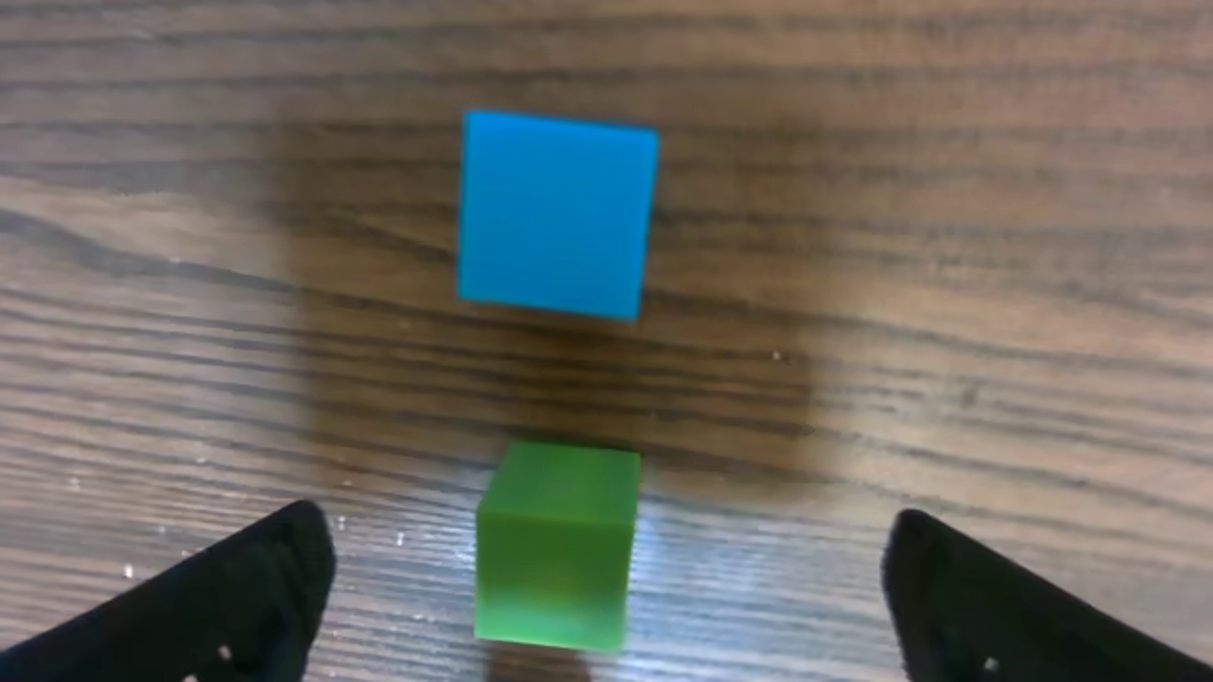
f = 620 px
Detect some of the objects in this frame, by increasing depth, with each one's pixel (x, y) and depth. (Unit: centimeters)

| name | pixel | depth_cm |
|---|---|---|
| blue cube | [556, 213] | 8.9 |
| green cube | [556, 523] | 10.1 |

